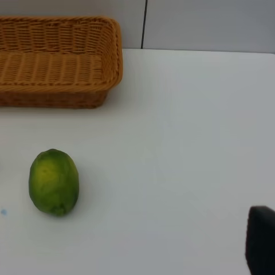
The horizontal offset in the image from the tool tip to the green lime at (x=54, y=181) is 5.8 cm left.
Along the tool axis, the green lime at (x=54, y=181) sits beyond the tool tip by 23.8 cm.
